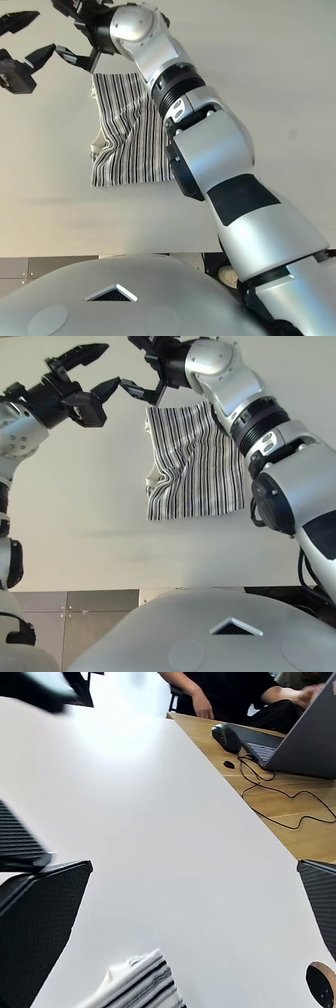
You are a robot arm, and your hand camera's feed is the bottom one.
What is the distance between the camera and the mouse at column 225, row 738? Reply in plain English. The depth of the mouse at column 225, row 738 is 0.530 m.
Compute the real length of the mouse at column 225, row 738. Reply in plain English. The maximum extent of the mouse at column 225, row 738 is roughly 0.096 m.
